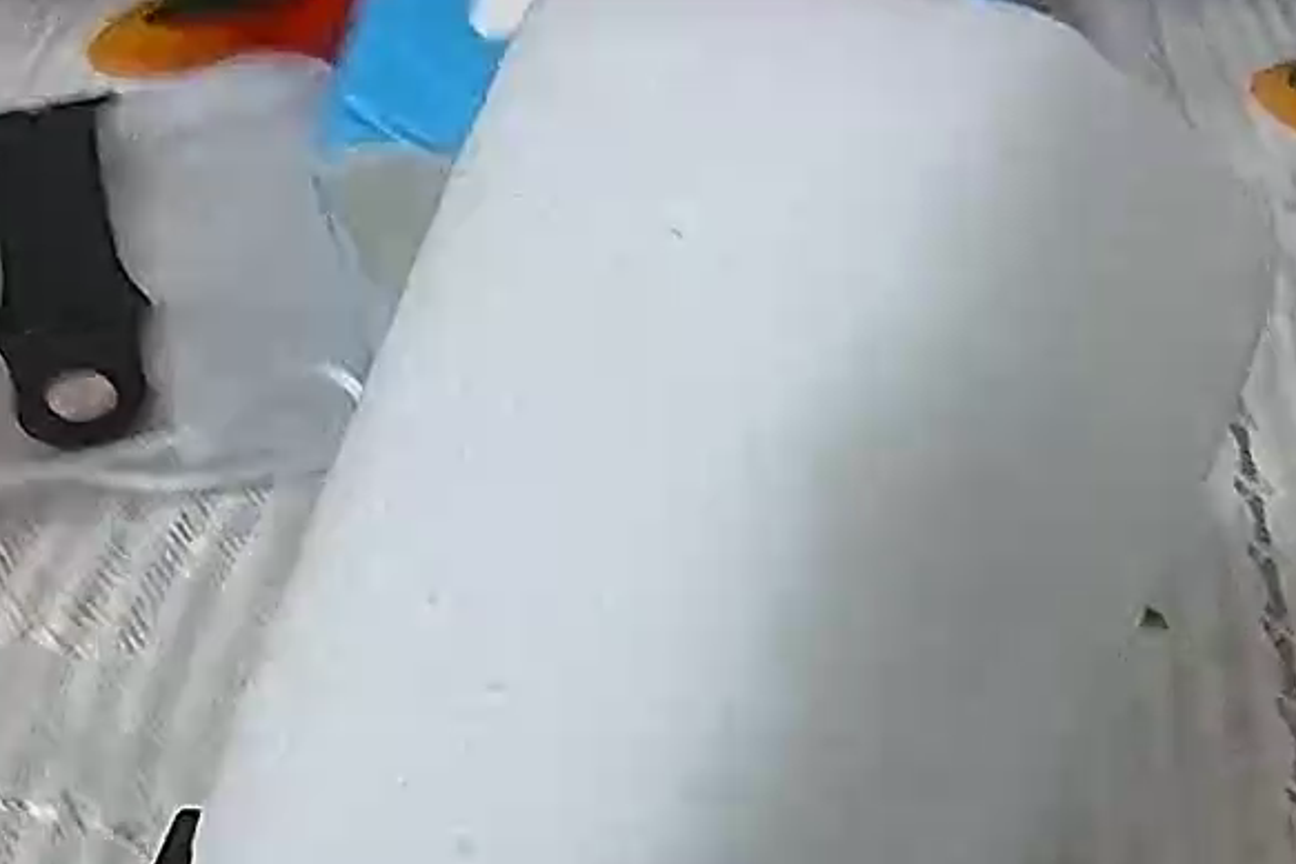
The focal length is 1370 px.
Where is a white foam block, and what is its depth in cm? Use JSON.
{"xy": [814, 360], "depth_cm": 6.9}
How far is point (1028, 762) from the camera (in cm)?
7.4
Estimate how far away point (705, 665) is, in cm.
7.0
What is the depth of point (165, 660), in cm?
17.5
